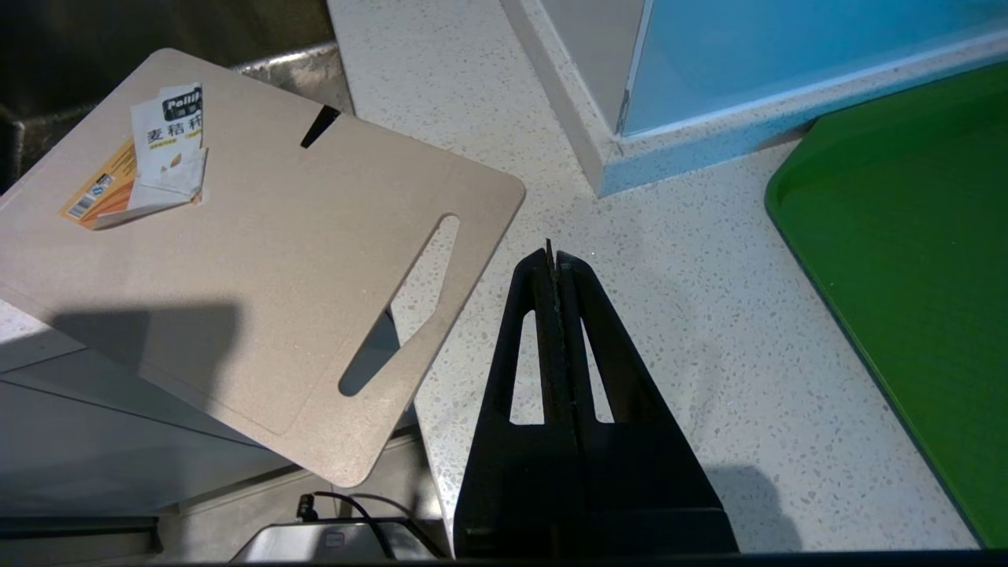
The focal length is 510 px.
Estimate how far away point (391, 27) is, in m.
0.465
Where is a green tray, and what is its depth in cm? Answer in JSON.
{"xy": [887, 190], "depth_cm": 37.3}
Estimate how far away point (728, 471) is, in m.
0.292
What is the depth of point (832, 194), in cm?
37.3
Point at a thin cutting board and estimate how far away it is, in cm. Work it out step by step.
Position in the image: (229, 294)
Edges: (158, 385), (315, 103)
Span in the image = √((315 - 158)² + (385 - 103)²) = 323 px
Actual span ≈ 24.8 cm
Distance = focal length · actual span / span in the image = 510 · 24.8 / 323 = 39.2 cm
